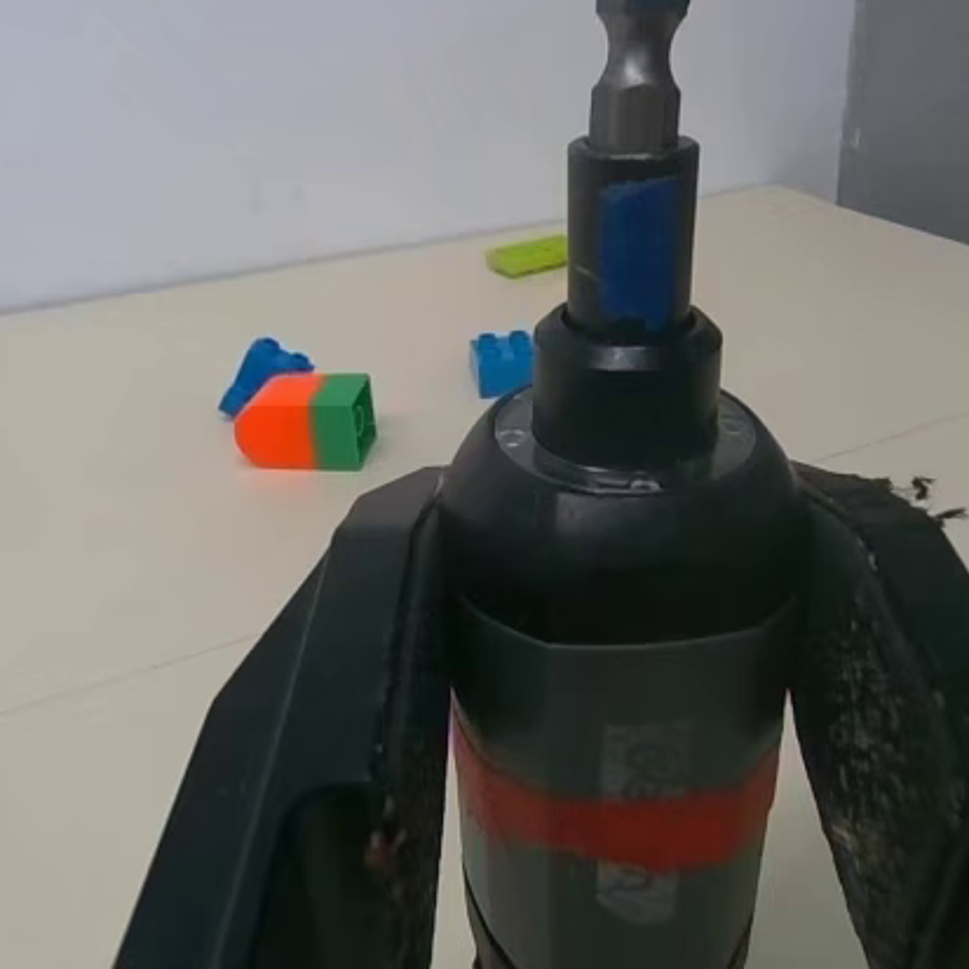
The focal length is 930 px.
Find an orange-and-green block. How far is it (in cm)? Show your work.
Position in the image: (306, 421)
Edge pixels: (235, 421), (374, 421)
Size in pixels = 374 − 235 = 139 px
Actual size ≈ 5.6 cm
Depth = focal length × actual size / size in pixels = 930 × 5.6 / 139 = 37.5 cm
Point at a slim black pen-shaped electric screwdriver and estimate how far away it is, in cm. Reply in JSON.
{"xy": [613, 615], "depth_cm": 7.3}
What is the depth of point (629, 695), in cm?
7.5
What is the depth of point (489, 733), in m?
0.083
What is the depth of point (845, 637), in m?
0.073
